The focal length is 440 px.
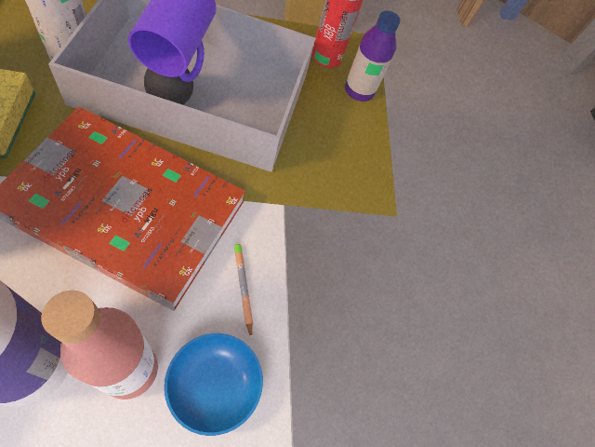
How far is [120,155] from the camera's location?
55.7 centimetres

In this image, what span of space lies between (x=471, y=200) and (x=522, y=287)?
37.8 centimetres

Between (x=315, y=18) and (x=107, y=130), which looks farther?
(x=315, y=18)

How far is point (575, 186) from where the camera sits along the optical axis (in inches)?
74.14

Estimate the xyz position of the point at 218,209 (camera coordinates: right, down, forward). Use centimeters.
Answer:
(-9.9, -1.8, 54.7)

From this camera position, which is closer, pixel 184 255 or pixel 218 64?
pixel 184 255

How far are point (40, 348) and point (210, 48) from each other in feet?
1.667

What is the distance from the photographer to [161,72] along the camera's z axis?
0.559m

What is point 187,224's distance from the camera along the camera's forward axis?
1.740 feet

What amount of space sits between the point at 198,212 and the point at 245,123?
177 mm

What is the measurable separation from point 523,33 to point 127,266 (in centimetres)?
251.5

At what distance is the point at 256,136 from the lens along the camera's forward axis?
559mm

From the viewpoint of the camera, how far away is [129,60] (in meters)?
0.659

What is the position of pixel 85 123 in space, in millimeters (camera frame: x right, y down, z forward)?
(-276, -130, 568)

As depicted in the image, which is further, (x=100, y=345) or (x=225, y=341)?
(x=225, y=341)

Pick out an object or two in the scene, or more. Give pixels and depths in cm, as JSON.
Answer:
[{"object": "pen", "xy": [244, 289], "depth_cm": 52.7}, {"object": "bottle", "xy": [100, 345], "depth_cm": 30.8}, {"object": "bowl", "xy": [213, 384], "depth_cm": 47.8}]

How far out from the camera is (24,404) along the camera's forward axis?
0.436 meters

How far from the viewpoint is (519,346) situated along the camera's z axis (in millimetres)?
1502
